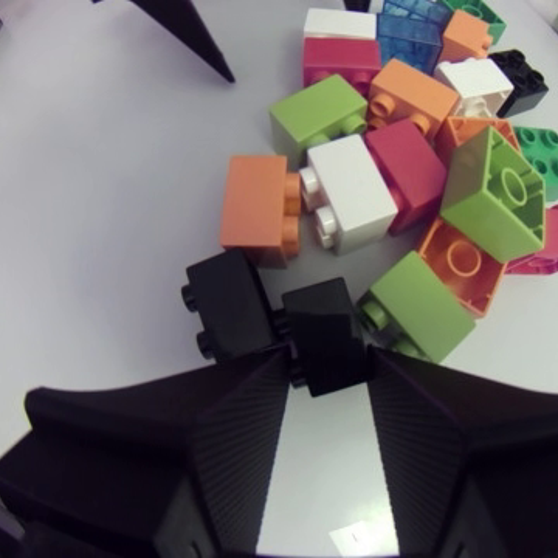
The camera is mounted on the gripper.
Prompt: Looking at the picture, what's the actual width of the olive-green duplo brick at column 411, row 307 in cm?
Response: approximately 3.1 centimeters

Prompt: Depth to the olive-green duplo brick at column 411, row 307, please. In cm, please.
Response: approximately 10.2 centimeters

